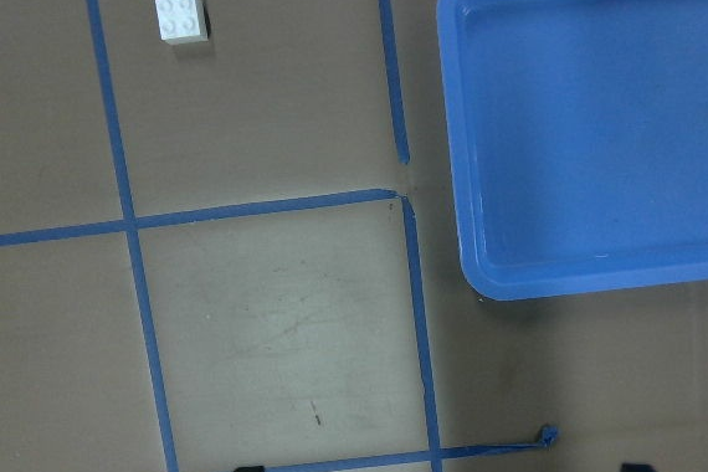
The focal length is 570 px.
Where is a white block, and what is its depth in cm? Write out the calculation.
Location: (180, 13)
Opposite edges: (158, 22), (204, 16)
Size in pixels = √((204 - 158)² + (22 - 16)²) = 46 px
True size ≈ 3.7 cm
Distance from the camera = focal length · true size / size in pixels = 570 · 3.7 / 46 = 45.8 cm
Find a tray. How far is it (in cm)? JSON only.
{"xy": [619, 95], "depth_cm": 48.2}
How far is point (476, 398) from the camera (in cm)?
52.0
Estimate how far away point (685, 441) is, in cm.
52.3
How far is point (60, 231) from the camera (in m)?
0.507
